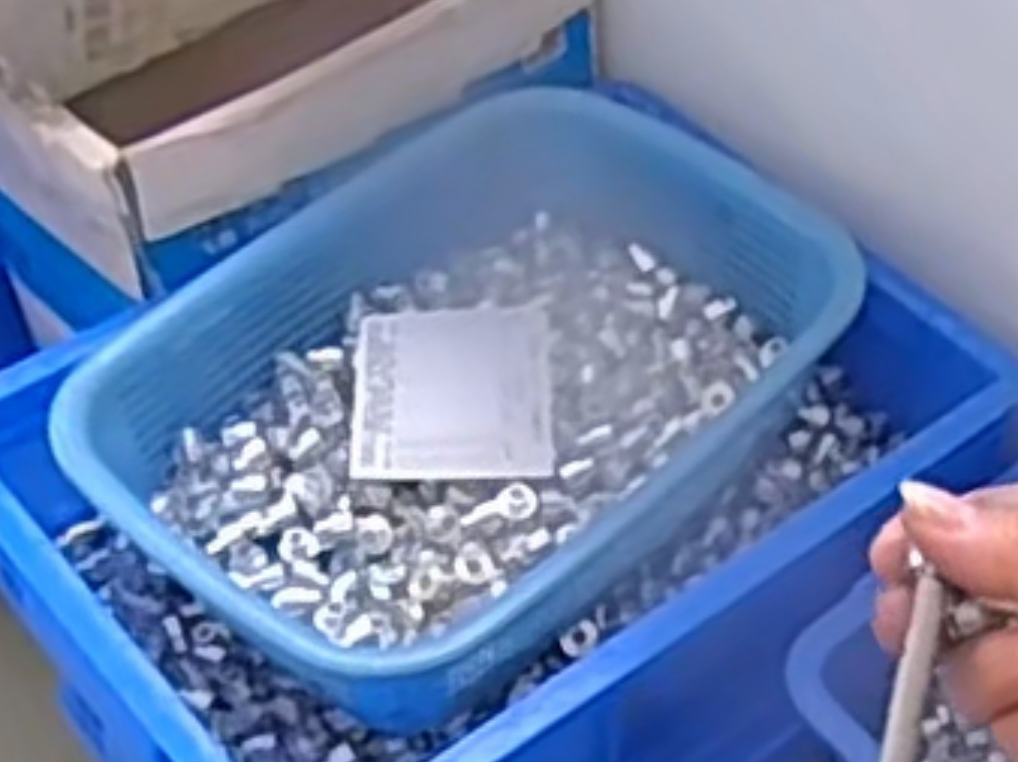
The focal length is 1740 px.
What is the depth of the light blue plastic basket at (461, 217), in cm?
80.5
